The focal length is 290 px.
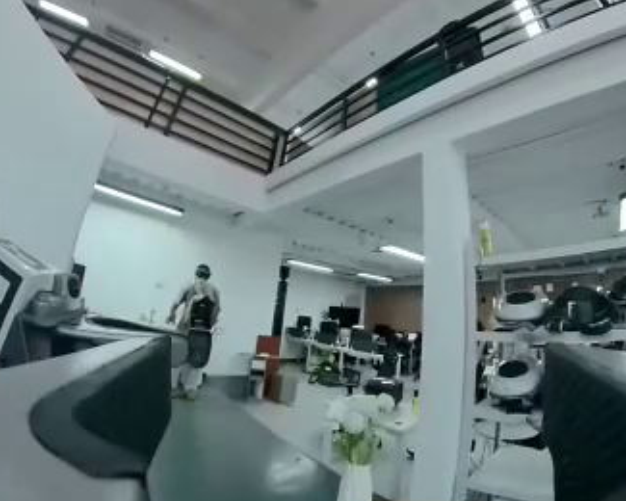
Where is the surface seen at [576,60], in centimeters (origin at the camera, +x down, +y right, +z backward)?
(-103.7, 148.3, -103.5)

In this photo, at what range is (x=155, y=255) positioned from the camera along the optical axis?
13.396 feet

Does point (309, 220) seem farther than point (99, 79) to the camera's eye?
Yes

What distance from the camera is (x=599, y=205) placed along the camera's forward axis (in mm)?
2360

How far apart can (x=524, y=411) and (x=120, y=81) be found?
181.52 inches

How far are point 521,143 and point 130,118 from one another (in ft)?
13.153

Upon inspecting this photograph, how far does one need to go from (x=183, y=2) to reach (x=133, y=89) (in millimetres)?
3056

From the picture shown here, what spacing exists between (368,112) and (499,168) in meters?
1.545

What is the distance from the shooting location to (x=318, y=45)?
12.607 feet

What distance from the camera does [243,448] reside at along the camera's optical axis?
95.72 inches

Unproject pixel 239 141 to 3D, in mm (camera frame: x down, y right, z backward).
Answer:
(-1453, -1020, -3764)

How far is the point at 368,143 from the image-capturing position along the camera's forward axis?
236.7 cm

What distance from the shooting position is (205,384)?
13.768ft

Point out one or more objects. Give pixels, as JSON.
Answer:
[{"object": "vase", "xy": [355, 500]}]

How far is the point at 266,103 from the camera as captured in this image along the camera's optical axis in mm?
5223

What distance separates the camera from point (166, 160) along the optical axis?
3.062 meters

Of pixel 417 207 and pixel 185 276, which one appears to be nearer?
pixel 417 207

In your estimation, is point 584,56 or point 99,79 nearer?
point 584,56
